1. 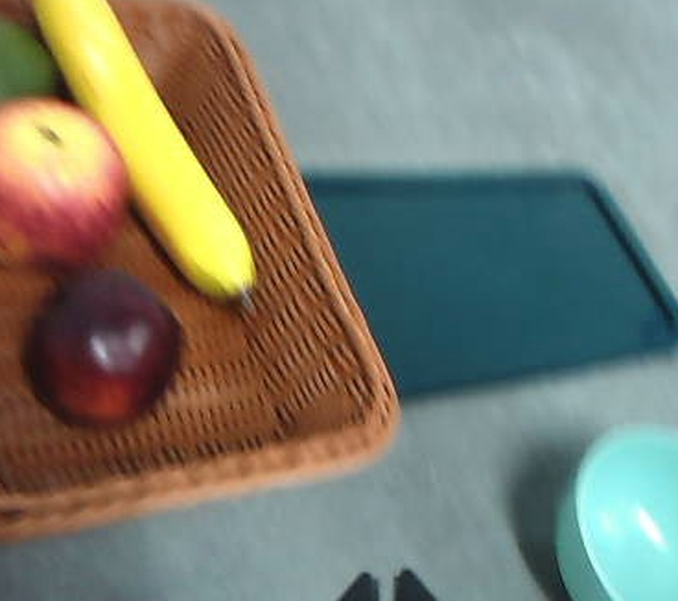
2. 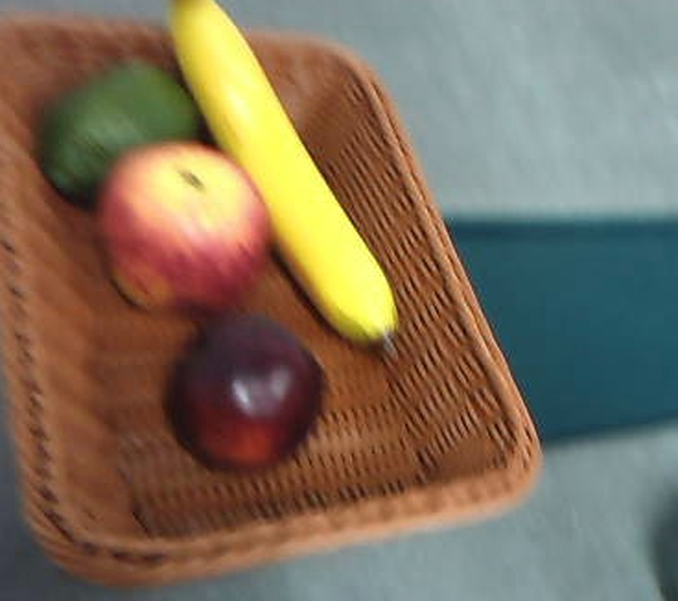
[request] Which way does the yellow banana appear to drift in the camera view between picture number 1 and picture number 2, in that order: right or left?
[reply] right
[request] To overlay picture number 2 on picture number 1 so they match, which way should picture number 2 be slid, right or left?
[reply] left
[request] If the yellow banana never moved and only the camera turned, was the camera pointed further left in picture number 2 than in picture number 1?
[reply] yes
